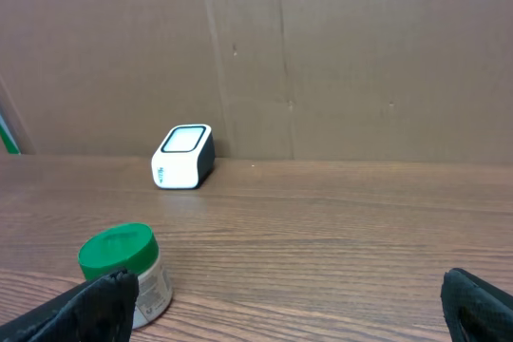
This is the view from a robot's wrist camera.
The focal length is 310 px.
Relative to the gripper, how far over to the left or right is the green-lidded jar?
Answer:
Left by 6 in.
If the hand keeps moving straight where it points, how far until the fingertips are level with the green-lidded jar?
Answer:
6 in.
